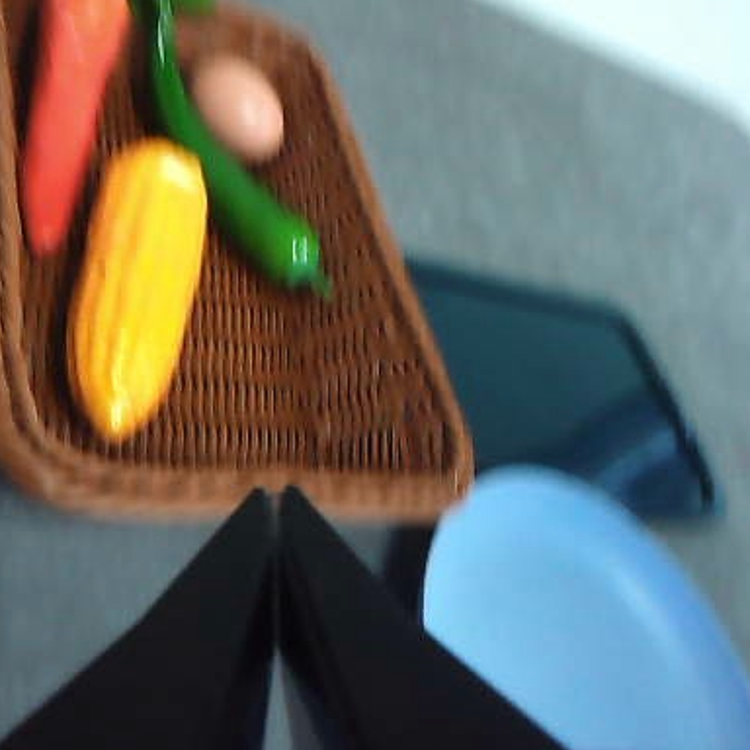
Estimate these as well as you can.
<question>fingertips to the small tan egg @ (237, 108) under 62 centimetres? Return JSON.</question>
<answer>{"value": true}</answer>
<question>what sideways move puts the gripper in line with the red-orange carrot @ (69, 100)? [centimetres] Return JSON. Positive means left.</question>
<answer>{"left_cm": 8.8}</answer>
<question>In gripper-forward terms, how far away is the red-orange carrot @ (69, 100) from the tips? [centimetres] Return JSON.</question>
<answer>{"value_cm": 27.4}</answer>
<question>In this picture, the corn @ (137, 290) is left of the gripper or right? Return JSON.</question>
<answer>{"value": "left"}</answer>
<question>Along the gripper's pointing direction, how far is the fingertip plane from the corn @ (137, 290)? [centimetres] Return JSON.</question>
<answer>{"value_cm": 20.1}</answer>
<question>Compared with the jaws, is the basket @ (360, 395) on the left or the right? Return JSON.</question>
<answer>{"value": "right"}</answer>
